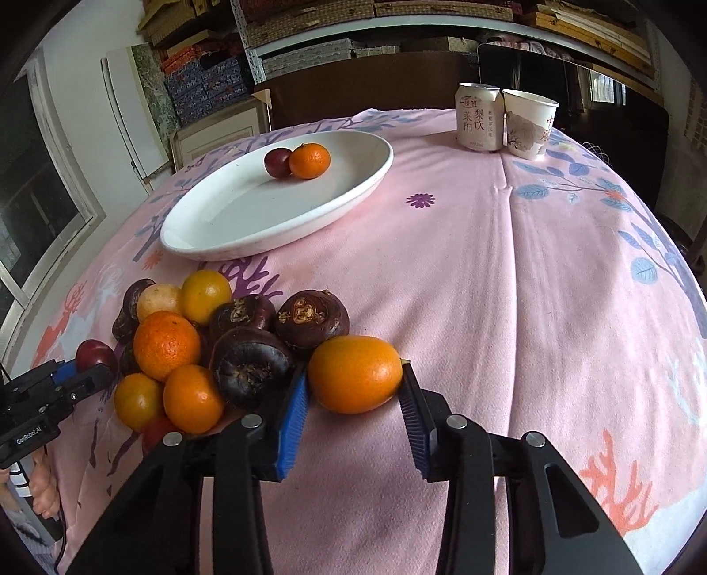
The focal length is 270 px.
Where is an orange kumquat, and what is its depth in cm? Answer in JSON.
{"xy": [355, 374], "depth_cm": 10.4}
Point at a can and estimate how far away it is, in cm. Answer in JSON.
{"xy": [479, 117], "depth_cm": 24.9}
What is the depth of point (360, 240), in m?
0.201
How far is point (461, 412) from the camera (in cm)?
11.0
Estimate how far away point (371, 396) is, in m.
0.104
